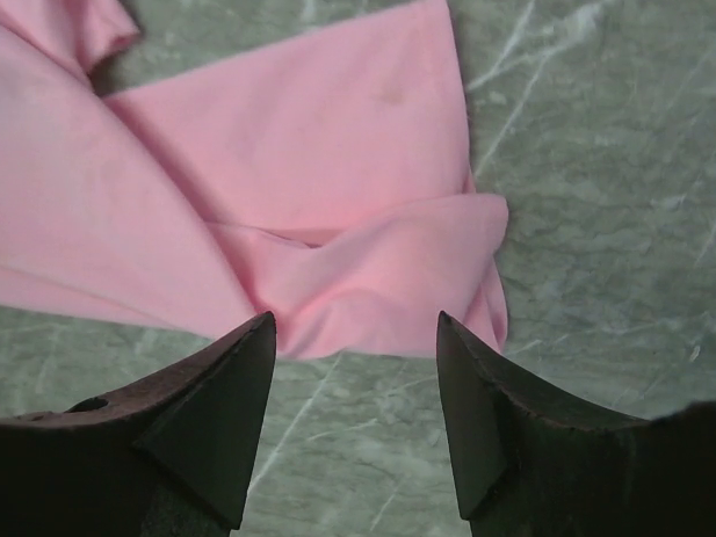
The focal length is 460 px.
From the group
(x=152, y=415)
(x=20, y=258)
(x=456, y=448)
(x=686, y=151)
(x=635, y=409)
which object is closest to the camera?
(x=152, y=415)

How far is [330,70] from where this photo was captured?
0.244 m

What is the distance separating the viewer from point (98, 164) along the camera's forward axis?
252 mm

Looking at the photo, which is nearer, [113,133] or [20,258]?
[113,133]

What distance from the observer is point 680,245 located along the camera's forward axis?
0.772ft

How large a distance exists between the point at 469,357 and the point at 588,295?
176 millimetres

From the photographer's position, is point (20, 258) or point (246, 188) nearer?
point (246, 188)

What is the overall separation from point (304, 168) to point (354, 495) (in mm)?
201

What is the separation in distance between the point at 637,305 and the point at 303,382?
0.194 meters

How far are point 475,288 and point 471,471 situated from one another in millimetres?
163

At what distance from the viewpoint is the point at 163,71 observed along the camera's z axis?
0.846 ft

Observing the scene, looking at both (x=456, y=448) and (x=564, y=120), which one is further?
(x=564, y=120)

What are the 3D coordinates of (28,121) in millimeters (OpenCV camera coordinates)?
(-178, -80, 249)

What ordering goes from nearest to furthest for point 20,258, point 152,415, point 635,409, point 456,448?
point 152,415
point 456,448
point 635,409
point 20,258

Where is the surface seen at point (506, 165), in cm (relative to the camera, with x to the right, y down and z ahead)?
(7.9, -5.5, 24.1)

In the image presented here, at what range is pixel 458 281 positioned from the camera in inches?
9.75

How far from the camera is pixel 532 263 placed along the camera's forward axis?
9.73 inches

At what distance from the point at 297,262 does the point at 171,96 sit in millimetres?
118

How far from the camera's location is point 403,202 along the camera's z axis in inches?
9.81

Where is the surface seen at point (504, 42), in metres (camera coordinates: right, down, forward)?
(0.076, -0.117, 0.232)

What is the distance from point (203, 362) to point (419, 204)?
0.166m

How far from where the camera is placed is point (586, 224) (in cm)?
24.0

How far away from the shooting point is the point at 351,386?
27.2cm
